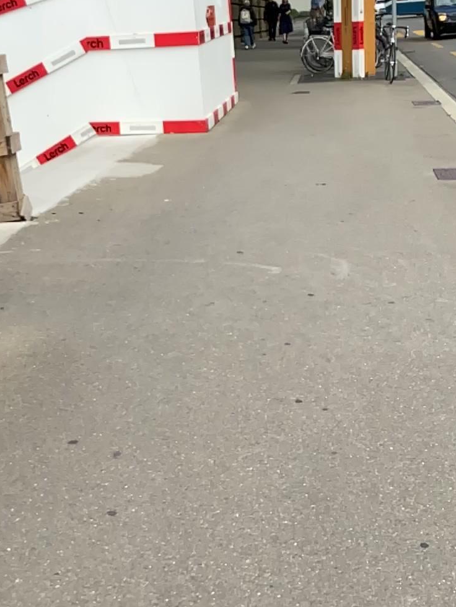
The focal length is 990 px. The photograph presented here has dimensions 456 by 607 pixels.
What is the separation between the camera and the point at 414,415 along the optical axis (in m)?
3.39

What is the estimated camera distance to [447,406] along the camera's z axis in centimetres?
345

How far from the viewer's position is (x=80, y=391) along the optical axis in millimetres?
3740

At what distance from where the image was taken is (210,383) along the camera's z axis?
12.3 feet

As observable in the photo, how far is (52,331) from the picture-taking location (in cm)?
444

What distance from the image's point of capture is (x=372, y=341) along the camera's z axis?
4.11 metres

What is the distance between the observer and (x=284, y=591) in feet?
7.97

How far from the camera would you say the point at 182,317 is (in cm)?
454

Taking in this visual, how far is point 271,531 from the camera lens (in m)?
2.71
